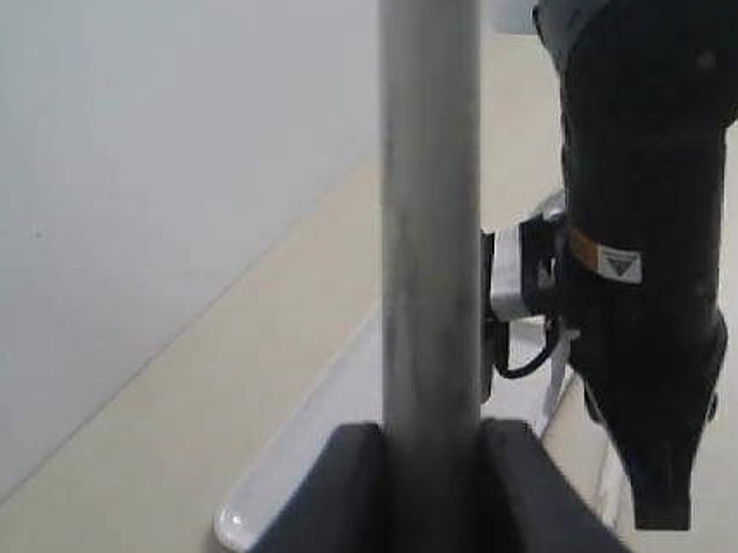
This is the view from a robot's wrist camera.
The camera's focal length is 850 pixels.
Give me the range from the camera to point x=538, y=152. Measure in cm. ~86.8 cm
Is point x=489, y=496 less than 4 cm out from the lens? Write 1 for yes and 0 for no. 0
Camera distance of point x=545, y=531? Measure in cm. ~8.6 cm
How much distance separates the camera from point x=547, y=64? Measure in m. ~1.001 m
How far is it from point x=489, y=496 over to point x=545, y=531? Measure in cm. ~1.5 cm
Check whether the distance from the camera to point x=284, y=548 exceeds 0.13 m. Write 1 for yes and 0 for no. 0
